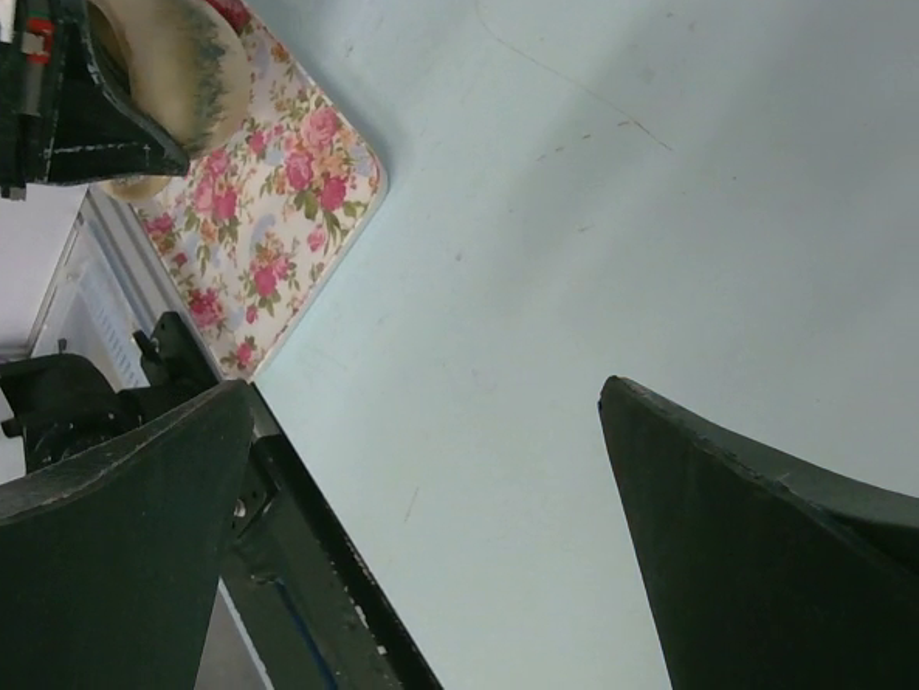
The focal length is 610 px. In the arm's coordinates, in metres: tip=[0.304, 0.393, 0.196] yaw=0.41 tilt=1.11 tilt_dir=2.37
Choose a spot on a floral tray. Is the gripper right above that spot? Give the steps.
Floral tray: at (248, 233)
Where the gripper would land: (652, 380)
Offset right in the image ≈ -0.298 m
Offset up in the image ≈ 0.111 m
Image right, in the arm's axes = (cos(yaw), sin(yaw)) = (cos(0.41), sin(0.41)) = (0.917, 0.399)
Image up, in the arm's axes = (-sin(yaw), cos(yaw)) = (-0.399, 0.917)
Move = offset right × image right + offset up × image up = -0.298 × (0.917, 0.399) + 0.111 × (-0.399, 0.917) = (-0.318, -0.017) m
New position = tip + move = (0.304, 0.393) + (-0.318, -0.017) = (-0.014, 0.376) m
Length of the move = √((-0.318)² + (-0.017)²) = 0.318 m
Lined up (within 0.02 m)? 0.318 ≥ 0.02, so no
